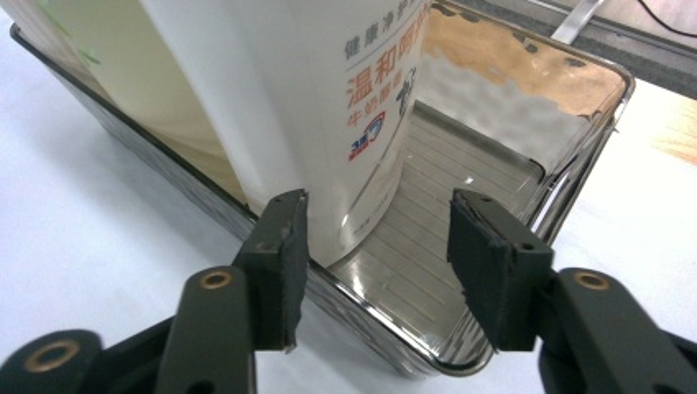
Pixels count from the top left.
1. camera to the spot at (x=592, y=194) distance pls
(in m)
The spot at (x=592, y=194) sits about 0.210 metres away.
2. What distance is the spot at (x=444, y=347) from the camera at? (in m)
Maybe 0.170 metres.
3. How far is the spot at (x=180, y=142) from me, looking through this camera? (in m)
Roughly 0.151 metres.
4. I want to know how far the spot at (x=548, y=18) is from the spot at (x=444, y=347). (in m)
~1.524 metres
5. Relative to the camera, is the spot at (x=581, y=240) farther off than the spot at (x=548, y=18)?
nope
